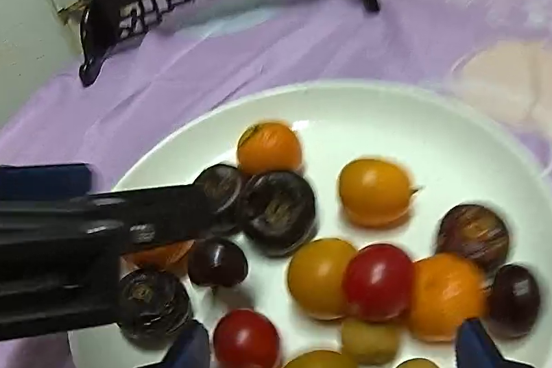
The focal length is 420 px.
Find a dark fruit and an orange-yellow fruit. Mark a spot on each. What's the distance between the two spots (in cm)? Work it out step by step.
Dark fruit: at (278, 218), depth ≈ 21.3 cm
Orange-yellow fruit: at (450, 293), depth ≈ 16.5 cm
Gap across the image ≈ 8.1 cm
Depth gap = 21.3 - 16.5 = 4.8 cm
Total distance = sqrt(gap across the image^2 + depth gap^2) = sqrt(8.1^2 + 4.8^2) = 9.4 cm
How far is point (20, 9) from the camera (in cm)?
95.0
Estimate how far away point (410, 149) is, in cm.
26.0
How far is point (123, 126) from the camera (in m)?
0.352
